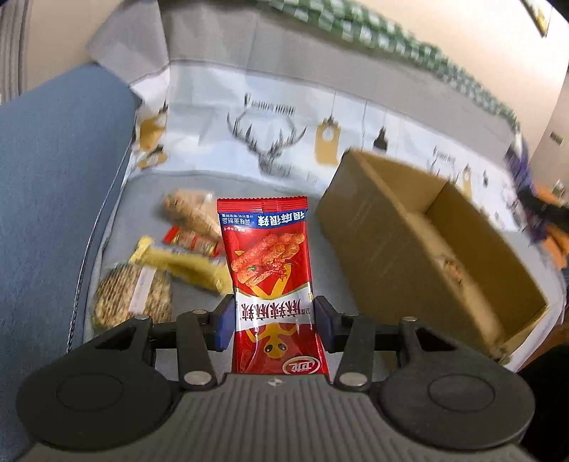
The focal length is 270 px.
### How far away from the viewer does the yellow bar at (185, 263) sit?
26.9 cm

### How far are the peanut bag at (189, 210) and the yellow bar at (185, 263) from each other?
7.6 cm

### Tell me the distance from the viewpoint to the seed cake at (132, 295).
21.5 cm

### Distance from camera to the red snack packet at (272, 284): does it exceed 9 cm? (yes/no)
yes

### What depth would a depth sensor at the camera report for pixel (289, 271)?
15.5 cm

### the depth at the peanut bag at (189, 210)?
31.3 cm

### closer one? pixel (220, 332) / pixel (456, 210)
pixel (220, 332)

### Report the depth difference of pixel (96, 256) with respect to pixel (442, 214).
-23.3 cm

